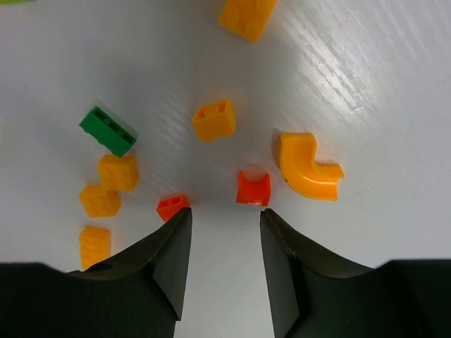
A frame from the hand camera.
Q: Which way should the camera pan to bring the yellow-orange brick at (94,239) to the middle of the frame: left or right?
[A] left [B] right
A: [A] left
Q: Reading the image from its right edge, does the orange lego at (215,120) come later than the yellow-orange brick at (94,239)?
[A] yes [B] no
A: [B] no
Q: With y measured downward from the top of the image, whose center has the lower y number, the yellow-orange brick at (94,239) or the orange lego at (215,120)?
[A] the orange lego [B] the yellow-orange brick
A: [A] the orange lego
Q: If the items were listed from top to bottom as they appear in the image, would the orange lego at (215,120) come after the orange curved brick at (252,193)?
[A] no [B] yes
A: [A] no
